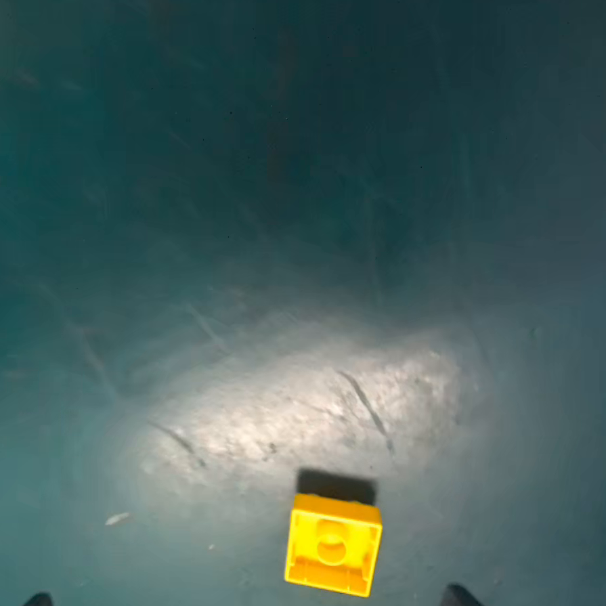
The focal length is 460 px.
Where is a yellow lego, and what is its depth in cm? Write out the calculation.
Position in the image: (336, 529)
Edges: (289, 536), (377, 553)
Size in pixels = sqrt((377 - 289)**2 + (553 - 536)**2) = 90 px
True size ~ 3.2 cm
Distance from the camera = focal length * true size / size in pixels = 460 * 3.2 / 90 = 16.4 cm
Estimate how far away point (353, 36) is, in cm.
12.5
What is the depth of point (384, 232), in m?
0.140
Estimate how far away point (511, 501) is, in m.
0.161
